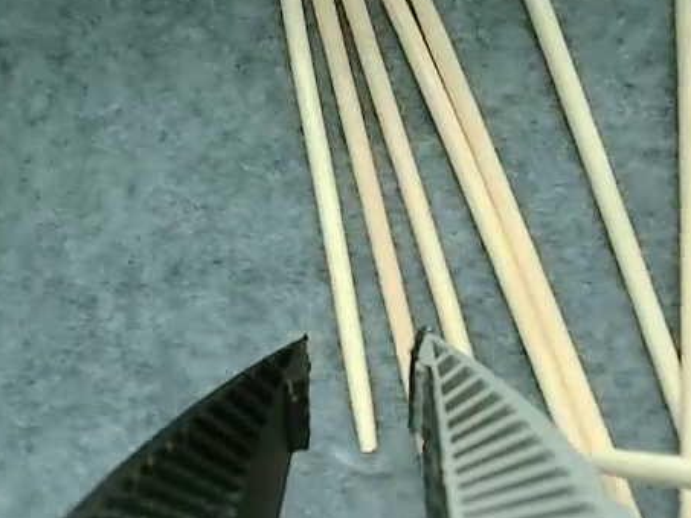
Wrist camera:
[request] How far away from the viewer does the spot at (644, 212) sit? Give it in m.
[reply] 0.173 m.
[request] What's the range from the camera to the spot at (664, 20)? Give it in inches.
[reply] 7.0 in.
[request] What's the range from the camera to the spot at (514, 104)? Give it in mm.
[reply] 178 mm.
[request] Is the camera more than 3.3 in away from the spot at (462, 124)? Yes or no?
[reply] Yes.
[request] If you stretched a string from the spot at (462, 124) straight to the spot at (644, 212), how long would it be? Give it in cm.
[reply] 5.0 cm.
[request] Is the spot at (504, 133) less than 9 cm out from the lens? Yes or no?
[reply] No.
